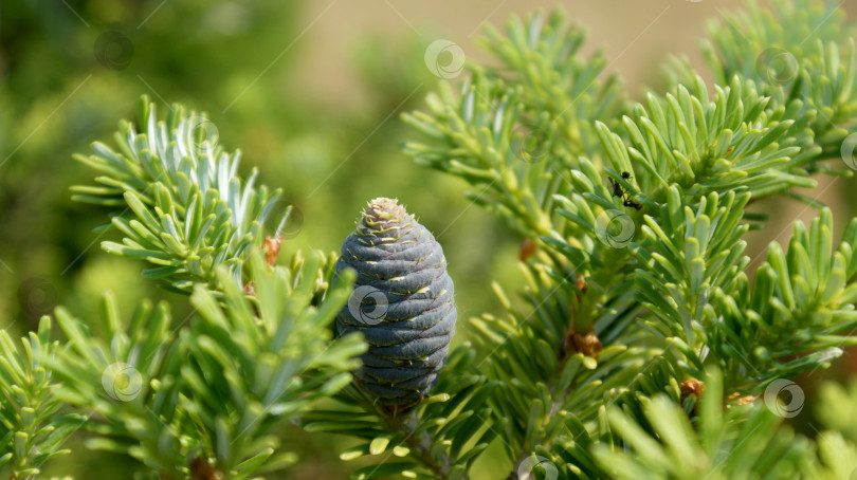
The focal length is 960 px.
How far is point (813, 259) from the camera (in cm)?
19.7
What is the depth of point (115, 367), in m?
0.19
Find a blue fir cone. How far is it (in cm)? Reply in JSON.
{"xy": [398, 303], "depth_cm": 22.2}
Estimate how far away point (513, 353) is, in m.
0.27
